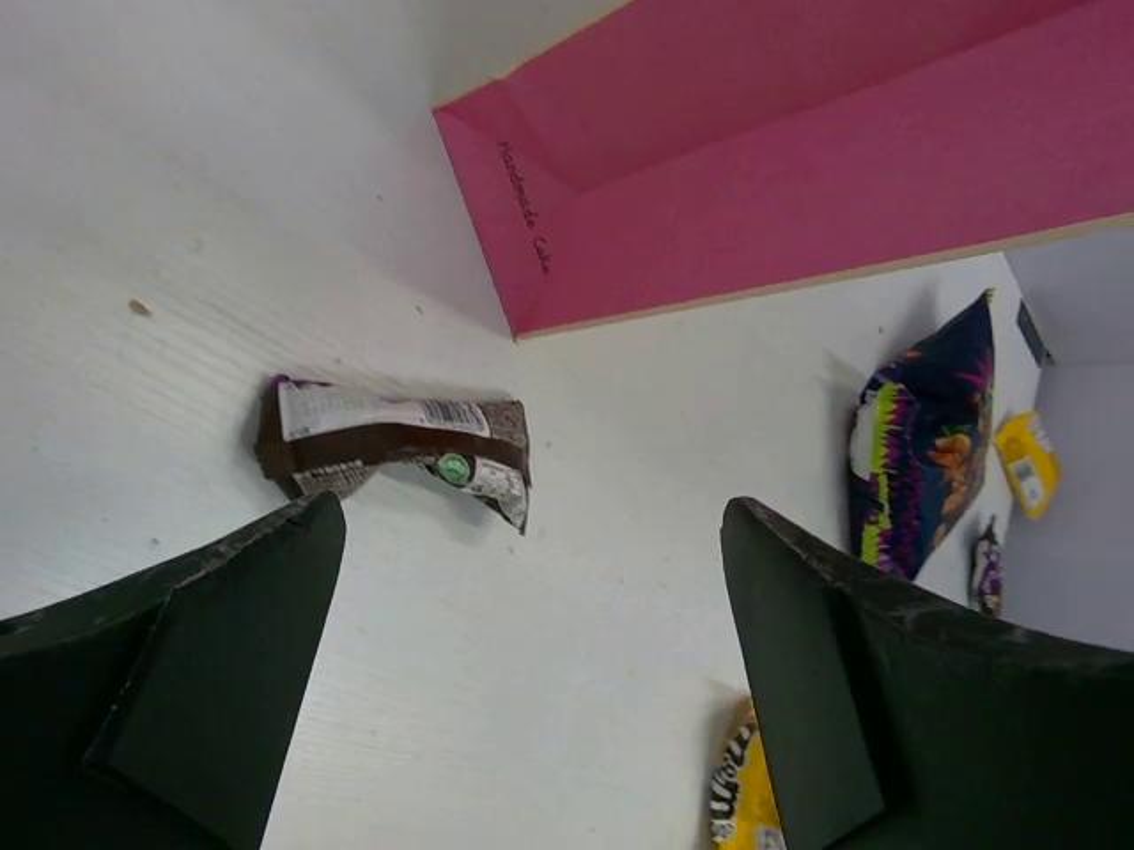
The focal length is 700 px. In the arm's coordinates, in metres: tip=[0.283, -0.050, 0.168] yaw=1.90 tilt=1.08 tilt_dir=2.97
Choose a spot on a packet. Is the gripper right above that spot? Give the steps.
Packet: at (328, 434)
Going straight down, the gripper lands at: (303, 478)
Gap right in the picture: about 0.007 m
Gap up in the picture: about 0.015 m
Picture right, in the arm's axes = (cos(yaw), sin(yaw)) = (cos(1.90), sin(1.90)) = (-0.323, 0.946)
Picture up, in the arm's axes = (-sin(yaw), cos(yaw)) = (-0.946, -0.323)
Move = gap right * picture right + gap up * picture up = 0.007 * (-0.323, 0.946) + 0.015 * (-0.946, -0.323) = (-0.016, 0.002) m
Target = tip + move = (0.283, -0.050) + (-0.016, 0.002) = (0.267, -0.048) m
Length of the move = sqrt((-0.016)^2 + 0.002^2) = 0.016 m
Lined up (within 0.02 m)? 0.016 < 0.02, so yes
